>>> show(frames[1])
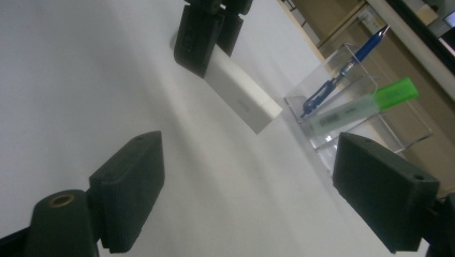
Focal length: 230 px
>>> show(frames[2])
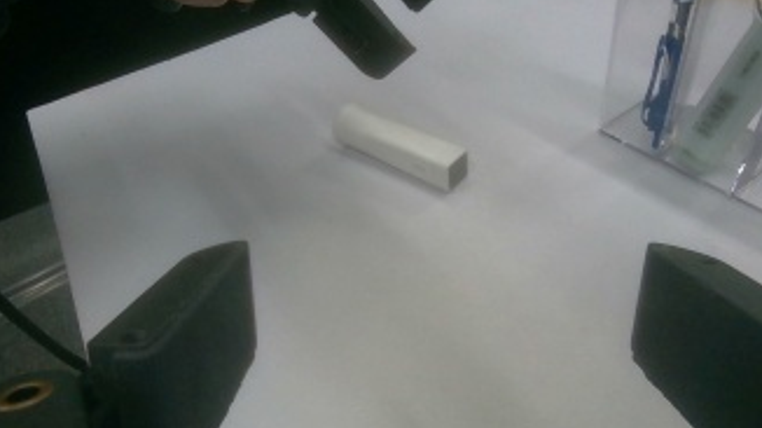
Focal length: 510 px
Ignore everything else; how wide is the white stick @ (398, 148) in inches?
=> 1.0
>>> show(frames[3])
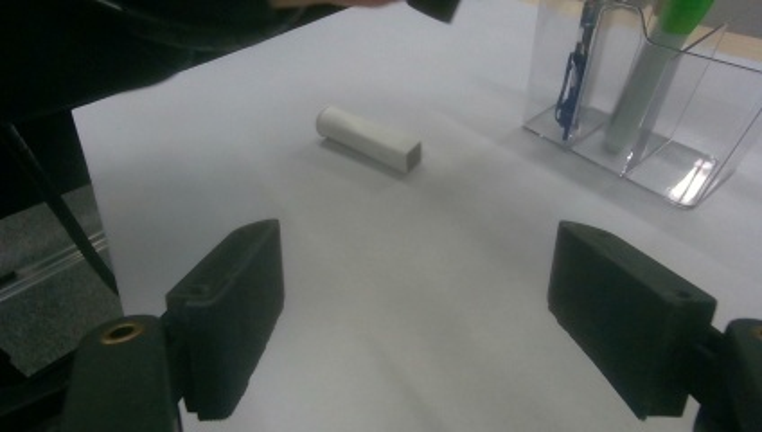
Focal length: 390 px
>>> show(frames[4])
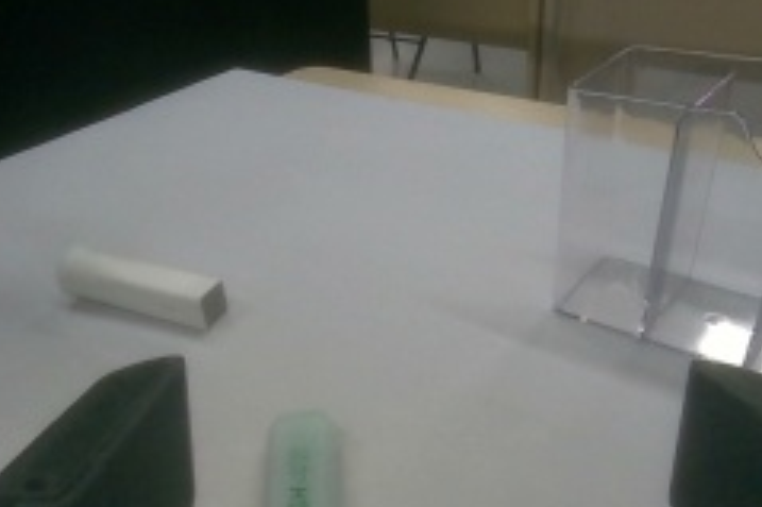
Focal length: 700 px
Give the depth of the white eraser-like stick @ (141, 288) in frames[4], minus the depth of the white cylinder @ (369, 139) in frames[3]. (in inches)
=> 1.7
